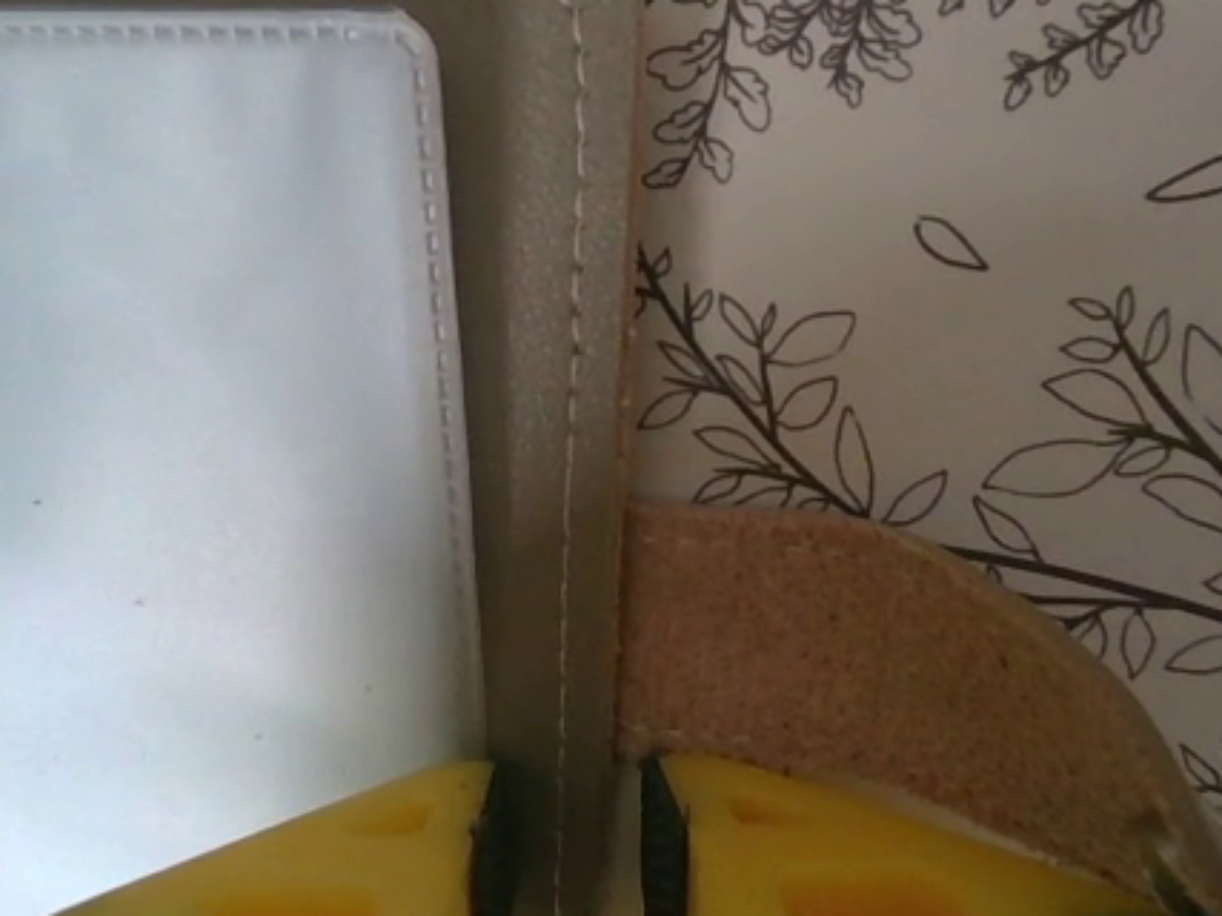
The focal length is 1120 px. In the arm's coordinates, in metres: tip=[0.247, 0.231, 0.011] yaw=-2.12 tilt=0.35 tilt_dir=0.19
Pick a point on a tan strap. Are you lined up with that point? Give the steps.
Tan strap: pixel (814, 645)
Where the gripper would land: (577, 805)
Gap right in the picture: about 0.018 m
Gap up in the picture: about 0.016 m
Picture right, in the arm's axes = (cos(yaw), sin(yaw)) = (cos(-2.12), sin(-2.12)) = (-0.522, -0.853)
Picture up, in the arm's axes = (-sin(yaw), cos(yaw)) = (0.853, -0.522)
Move = gap right * picture right + gap up * picture up = 0.018 * (-0.522, -0.853) + 0.016 * (0.853, -0.522) = (0.004, -0.024) m
Target = tip + move = (0.247, 0.231) + (0.004, -0.024) = (0.251, 0.207) m
Length of the move = sqrt(0.004^2 + (-0.024)^2) = 0.024 m
Lined up (within 0.02 m)? 0.024 >= 0.02, so no
